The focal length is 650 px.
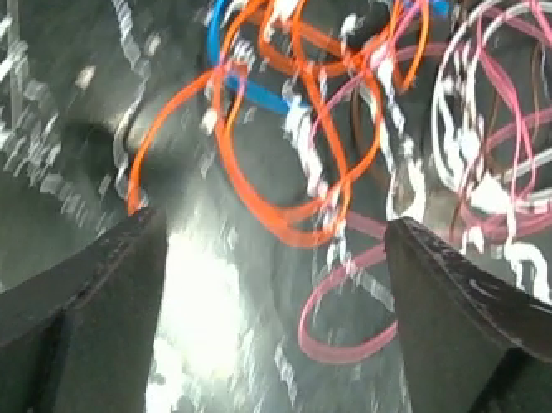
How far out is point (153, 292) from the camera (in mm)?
137

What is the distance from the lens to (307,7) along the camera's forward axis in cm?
25.7

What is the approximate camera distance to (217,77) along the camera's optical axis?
0.248 metres

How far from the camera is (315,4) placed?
0.258m

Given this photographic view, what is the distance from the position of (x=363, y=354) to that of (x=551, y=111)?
0.482 feet

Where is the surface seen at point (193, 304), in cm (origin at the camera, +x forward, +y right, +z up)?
(25.9, -3.2, -3.8)

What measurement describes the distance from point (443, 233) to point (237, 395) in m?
0.115

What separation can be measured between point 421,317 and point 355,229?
16.3cm

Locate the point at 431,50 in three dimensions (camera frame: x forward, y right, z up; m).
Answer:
(0.280, 0.069, 0.069)

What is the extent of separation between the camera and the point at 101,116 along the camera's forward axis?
0.236 metres

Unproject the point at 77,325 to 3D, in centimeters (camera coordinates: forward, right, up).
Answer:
(8.9, -2.7, -1.6)

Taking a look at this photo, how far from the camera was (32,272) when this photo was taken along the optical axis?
23.5 cm

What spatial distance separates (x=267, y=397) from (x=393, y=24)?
0.166 metres

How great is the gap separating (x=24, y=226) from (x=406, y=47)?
171mm

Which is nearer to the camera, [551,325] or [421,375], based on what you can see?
[551,325]

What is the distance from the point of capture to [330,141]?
269 mm

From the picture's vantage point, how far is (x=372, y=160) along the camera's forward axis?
278 millimetres

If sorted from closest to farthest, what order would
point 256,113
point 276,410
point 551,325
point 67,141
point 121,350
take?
point 551,325, point 121,350, point 67,141, point 256,113, point 276,410

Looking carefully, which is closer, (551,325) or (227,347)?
(551,325)

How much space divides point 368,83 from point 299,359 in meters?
0.120

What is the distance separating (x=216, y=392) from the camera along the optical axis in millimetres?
268

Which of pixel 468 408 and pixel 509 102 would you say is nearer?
pixel 468 408

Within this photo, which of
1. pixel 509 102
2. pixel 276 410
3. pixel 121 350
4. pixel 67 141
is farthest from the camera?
pixel 509 102
